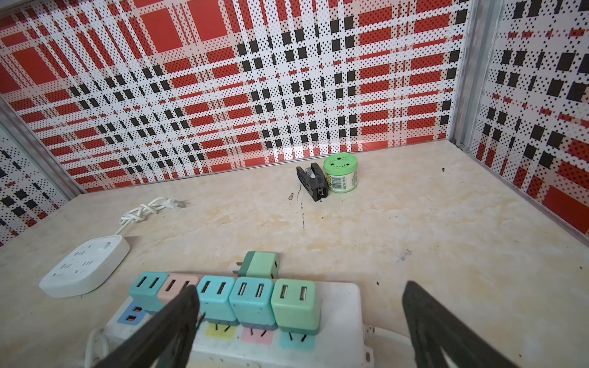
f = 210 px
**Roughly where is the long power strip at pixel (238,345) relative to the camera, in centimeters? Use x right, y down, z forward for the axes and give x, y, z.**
-6.0, 15.4, 20.3

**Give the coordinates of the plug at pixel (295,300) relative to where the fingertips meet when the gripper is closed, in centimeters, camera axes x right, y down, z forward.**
-0.1, 4.9, 8.6

